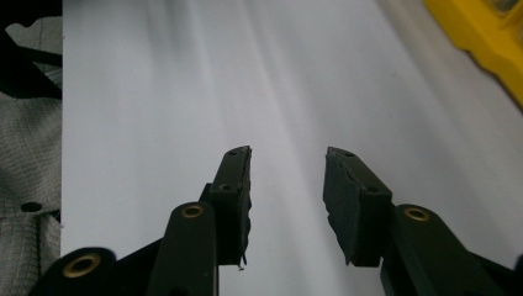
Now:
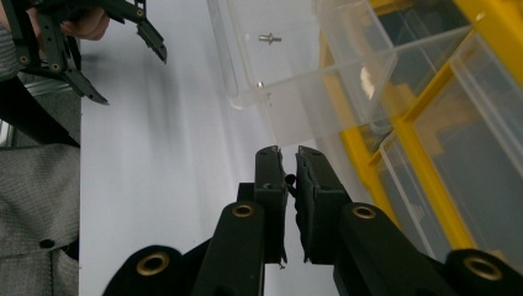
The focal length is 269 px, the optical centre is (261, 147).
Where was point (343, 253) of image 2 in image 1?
on the gripper
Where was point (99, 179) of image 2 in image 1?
[87, 111]
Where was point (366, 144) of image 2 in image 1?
[493, 3]
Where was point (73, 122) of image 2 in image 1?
hidden
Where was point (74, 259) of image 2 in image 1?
hidden
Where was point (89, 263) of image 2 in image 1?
[75, 219]
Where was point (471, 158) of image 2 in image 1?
out of view
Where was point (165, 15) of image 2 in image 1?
out of view
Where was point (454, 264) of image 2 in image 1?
on the gripper
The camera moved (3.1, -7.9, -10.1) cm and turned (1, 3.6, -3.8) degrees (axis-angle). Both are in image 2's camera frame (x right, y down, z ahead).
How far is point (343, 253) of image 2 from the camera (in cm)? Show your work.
In image 1: it moves with the camera, so can't triangulate
Estimated depth ≈ 7.2 cm
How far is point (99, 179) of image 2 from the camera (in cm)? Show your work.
In image 1: (87, 111)
Lens distortion: small
Without the rotation = (87, 111) rotated by (-1, -3.6, 3.8) degrees = (65, 102)
Shift in y = 102 − 179 = -77 px
Pixels from centre = 102 − 147 = -45 px
Depth = (focal length × move down − pixels from centre × move ahead) ÷ shift = (269 × (-7.9) − (-45) × (-10.1)) ÷ (-77) = (-2125.1 − 454.5) ÷ (-77) = -2579.6 ÷ (-77) = 33.5 cm
